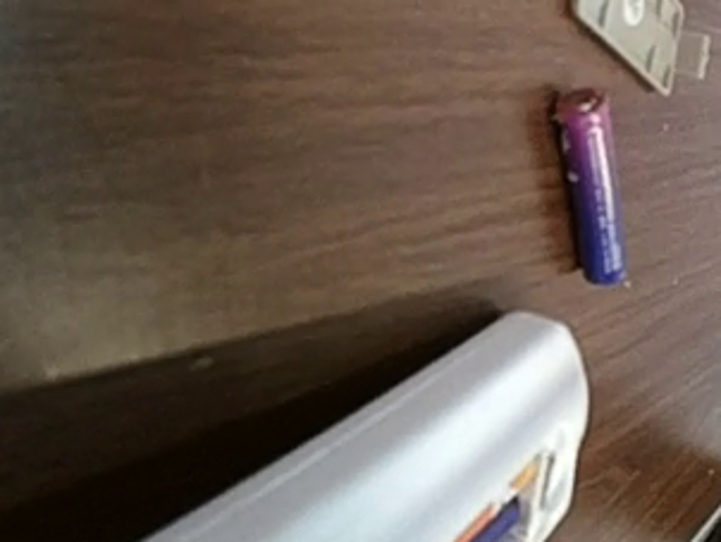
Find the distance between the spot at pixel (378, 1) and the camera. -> 11.0 centimetres.
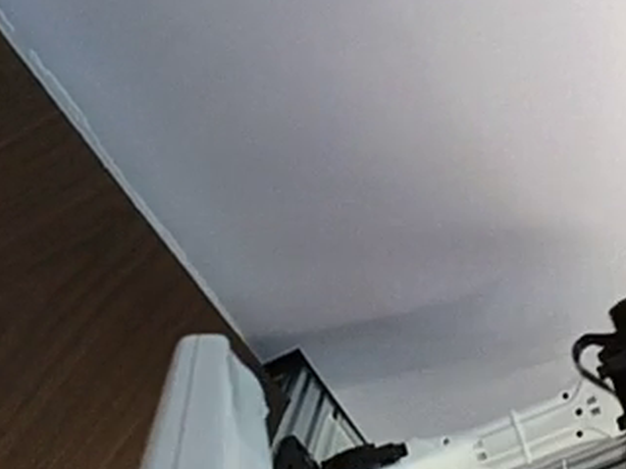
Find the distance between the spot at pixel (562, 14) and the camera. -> 57.6 centimetres.
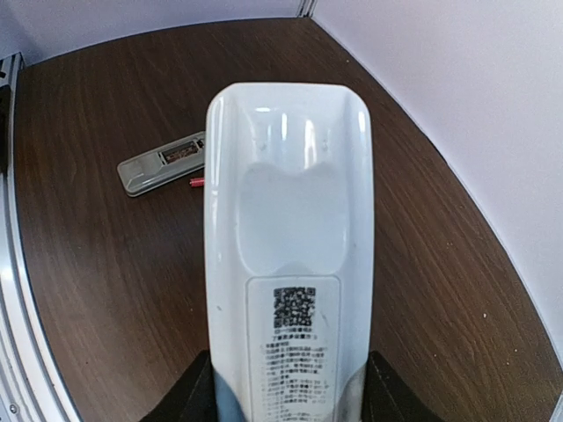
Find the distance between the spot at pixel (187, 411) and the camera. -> 5.8 centimetres.
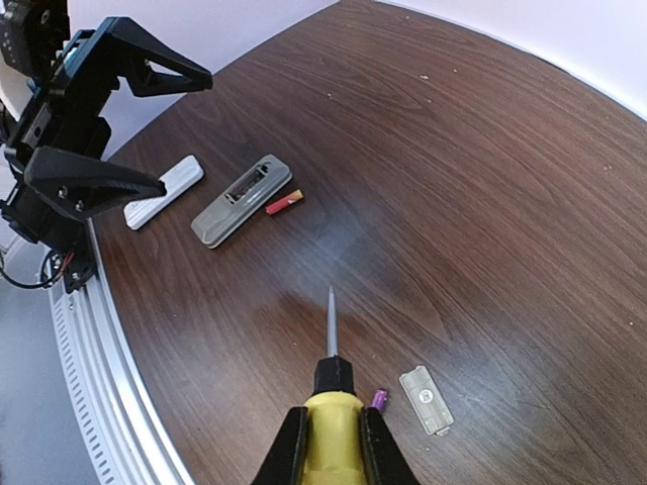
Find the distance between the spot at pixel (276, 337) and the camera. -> 31.2 centimetres.
